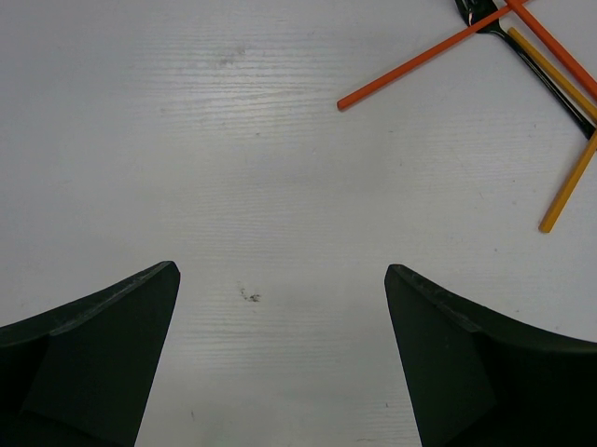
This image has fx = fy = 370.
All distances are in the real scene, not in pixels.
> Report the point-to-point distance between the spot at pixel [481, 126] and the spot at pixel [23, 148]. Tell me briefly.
About 14.0 inches.
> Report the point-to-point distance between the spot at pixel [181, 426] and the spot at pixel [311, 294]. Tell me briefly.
About 6.3 inches.
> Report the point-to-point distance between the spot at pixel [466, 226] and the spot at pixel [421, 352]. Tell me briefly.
About 7.9 inches.
